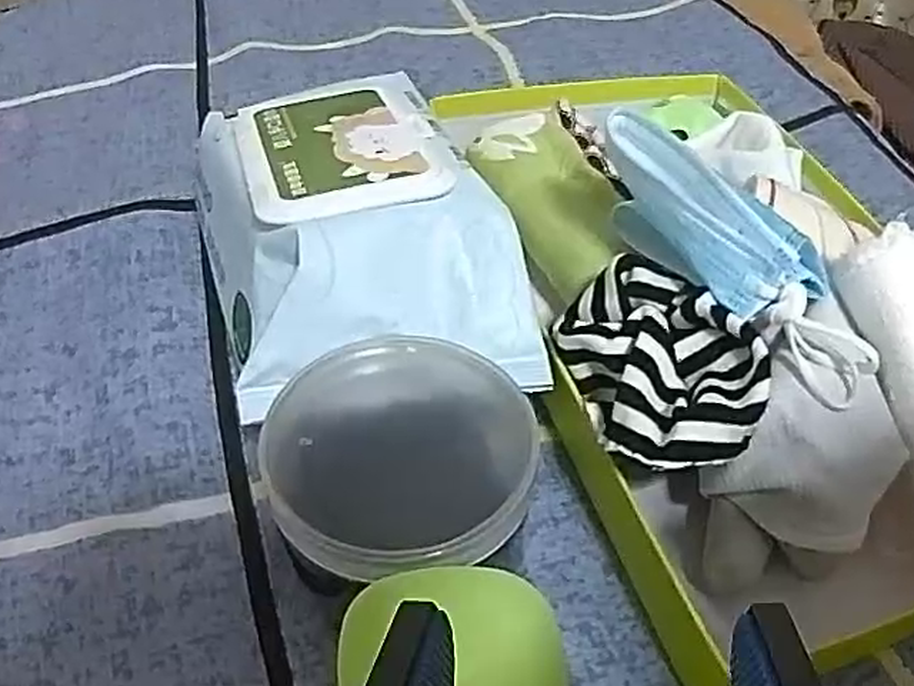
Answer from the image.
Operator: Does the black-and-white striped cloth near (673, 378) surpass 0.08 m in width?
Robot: nope
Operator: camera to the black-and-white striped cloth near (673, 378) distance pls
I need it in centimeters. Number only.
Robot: 24.2
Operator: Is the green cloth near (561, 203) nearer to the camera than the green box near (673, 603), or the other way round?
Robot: green box
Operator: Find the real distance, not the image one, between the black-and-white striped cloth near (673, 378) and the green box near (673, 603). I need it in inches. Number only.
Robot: 2.4
